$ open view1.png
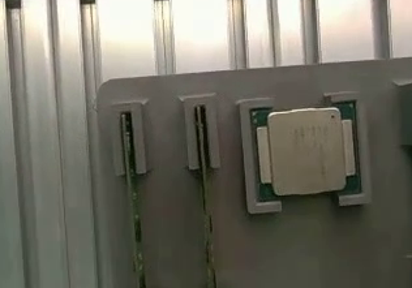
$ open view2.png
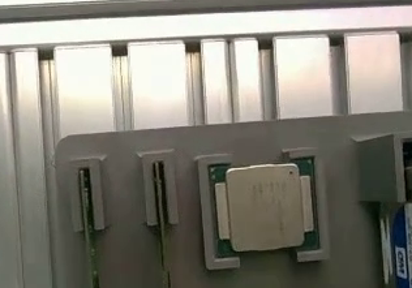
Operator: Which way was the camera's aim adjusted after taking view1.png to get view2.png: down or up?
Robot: up
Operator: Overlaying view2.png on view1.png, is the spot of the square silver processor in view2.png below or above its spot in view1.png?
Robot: below
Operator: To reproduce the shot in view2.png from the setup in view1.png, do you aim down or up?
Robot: up
